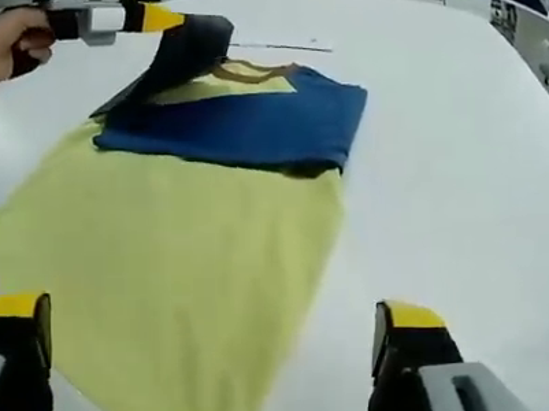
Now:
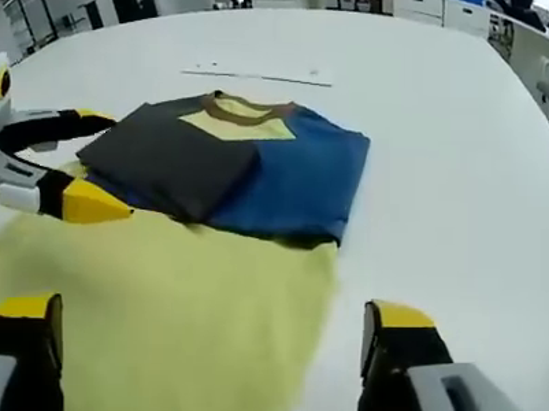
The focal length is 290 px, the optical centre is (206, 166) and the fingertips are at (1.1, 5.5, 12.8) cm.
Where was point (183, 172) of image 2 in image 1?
[192, 120]
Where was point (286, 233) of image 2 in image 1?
[292, 164]
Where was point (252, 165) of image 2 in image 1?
[257, 111]
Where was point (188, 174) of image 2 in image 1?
[197, 121]
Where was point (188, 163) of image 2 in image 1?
[197, 113]
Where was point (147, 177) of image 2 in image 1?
[158, 126]
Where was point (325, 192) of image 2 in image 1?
[326, 131]
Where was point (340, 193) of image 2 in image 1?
[341, 133]
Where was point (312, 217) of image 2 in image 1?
[316, 151]
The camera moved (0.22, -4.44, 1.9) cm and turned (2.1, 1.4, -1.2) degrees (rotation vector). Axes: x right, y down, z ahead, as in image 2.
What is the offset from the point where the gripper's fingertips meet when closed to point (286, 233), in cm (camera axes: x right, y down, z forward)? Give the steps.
In image 1: (292, 164)
Lens distortion: small
With the camera's turn undone = (292, 164) rotated by (-2.1, -1.4, 1.2) degrees = (284, 176)
Parallax in y = 176 − 233 = -57 px
Pixels from centre = 176 − 166 = 10 px
Depth = (focal length × move down − pixels from centre × move ahead) ÷ parallax = (290 × (-4.44) − 10 × 1.9) ÷ (-57) = (-1287.6 − 19) ÷ (-57) = -1306.6 ÷ (-57) = 22.9 cm
Right of the camera ≈ 6.7 cm
Down from the camera ≈ 5.6 cm
Offset = (right, down, depth) − fingertips = (6.7, 5.6, 22.9) − (1.1, 5.5, 12.8) = (5.6, 0.1, 10.1) cm
Is that point where the fingertips would close? no
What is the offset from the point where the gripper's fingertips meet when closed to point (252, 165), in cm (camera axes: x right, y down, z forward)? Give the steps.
In image 1: (257, 111)
Lens distortion: small
With the camera's turn undone = (257, 111) rotated by (-2.1, -1.4, 1.2) degrees = (250, 123)
Parallax in y = 123 − 165 = -42 px
Pixels from centre = 123 − 166 = -43 px
Depth = (focal length × move down − pixels from centre × move ahead) ÷ parallax = (290 × (-4.44) − (-43) × 1.9) ÷ (-42) = (-1287.6 − (-81.7)) ÷ (-42) = -1205.9 ÷ (-42) = 28.7 cm
Right of the camera = (x − centre x) × depth ÷ focal length = (252 − 206) × 28.7 ÷ 290 = 4.6 cm
Down from the camera = (y − centre y) × depth ÷ focal length = (165 − 166) × 28.7 ÷ 290 = -0.1 cm
Offset = (right, down, depth) − fingertips = (4.6, -0.1, 28.7) − (1.1, 5.5, 12.8) = (3.5, -5.6, 15.9) cm
Is that point where the fingertips would close? no
